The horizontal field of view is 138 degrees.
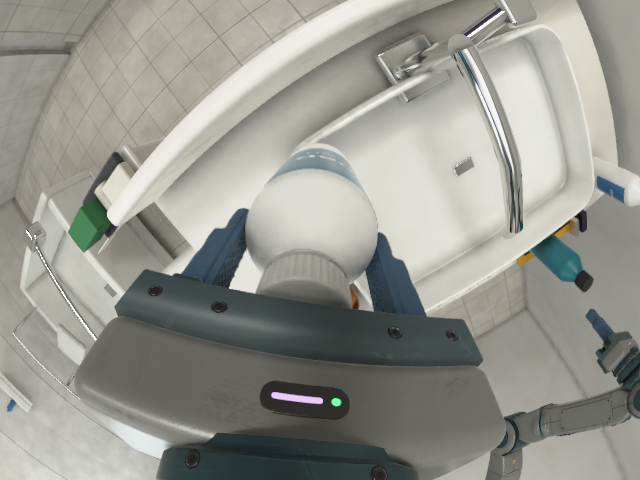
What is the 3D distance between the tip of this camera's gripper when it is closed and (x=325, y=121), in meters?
0.268

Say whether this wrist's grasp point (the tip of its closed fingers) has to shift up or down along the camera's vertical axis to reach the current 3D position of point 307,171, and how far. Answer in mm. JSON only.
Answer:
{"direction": "up", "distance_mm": 30}

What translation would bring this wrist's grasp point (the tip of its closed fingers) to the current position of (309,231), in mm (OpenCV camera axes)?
(2, 0, -58)

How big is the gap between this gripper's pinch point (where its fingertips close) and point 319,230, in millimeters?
57

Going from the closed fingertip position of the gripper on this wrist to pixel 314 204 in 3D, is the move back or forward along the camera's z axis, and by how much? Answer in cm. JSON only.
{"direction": "back", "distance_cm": 5.1}

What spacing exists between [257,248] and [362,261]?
5.0cm

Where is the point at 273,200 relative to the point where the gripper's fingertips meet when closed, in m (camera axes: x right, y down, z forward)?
(-0.015, -0.014, -0.045)

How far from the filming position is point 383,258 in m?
0.135

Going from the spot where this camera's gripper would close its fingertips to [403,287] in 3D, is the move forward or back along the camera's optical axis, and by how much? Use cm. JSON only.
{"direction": "back", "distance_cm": 5.0}

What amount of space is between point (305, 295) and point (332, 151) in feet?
0.534

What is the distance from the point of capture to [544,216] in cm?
38.2

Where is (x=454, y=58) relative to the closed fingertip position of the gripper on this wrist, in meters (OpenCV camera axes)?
(0.134, -0.168, 0.024)

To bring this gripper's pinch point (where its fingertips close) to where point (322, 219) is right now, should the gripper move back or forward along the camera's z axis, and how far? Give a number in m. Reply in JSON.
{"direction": "back", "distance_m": 0.054}

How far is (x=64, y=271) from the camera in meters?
1.383

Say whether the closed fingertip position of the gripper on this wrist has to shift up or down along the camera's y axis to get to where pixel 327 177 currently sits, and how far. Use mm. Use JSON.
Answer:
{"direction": "up", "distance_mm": 26}

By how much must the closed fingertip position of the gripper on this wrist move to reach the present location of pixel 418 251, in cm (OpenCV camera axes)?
(18.6, 2.5, 30.0)

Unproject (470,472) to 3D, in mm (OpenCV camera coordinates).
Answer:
(969, 1497, 1043)

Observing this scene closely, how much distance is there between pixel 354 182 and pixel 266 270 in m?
0.070

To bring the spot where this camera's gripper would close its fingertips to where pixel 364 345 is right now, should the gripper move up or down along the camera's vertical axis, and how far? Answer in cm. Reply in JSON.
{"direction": "down", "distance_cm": 3.2}

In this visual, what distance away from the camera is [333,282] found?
8.1 cm
